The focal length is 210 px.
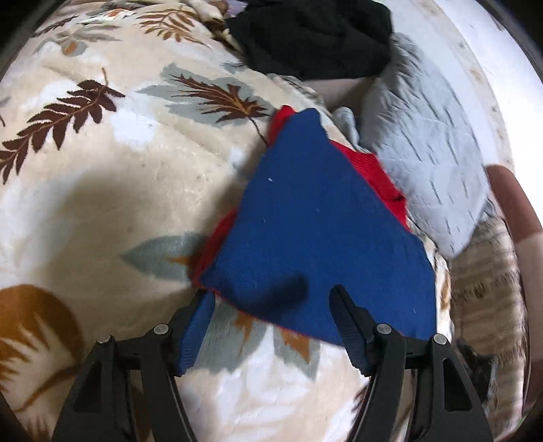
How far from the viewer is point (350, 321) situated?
83mm

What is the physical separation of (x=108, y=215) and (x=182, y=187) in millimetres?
51

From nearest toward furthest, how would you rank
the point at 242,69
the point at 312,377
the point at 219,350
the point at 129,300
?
the point at 129,300, the point at 219,350, the point at 312,377, the point at 242,69

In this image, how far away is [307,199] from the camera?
6.84 inches

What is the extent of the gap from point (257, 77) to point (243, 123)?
0.139 metres

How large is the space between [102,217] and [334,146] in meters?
0.248

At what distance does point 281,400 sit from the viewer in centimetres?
11.2

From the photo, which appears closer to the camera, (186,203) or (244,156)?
(186,203)

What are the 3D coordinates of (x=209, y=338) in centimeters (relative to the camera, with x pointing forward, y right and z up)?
(10.6, -3.5, -6.0)

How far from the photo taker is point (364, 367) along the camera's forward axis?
2.43 inches

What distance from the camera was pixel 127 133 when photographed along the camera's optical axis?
109mm

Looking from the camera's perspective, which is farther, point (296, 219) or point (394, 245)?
point (394, 245)

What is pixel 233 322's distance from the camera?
0.389 feet

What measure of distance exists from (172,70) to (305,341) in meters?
0.298

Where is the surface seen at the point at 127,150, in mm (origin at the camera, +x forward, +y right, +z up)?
(107, -95, 56)

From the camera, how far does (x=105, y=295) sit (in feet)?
0.252

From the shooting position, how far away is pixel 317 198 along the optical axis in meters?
0.182

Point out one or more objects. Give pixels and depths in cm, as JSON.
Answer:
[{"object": "grey quilted pillow", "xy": [428, 163], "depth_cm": 30.1}, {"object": "plush leaf-print blanket", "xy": [102, 190], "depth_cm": 9.0}]
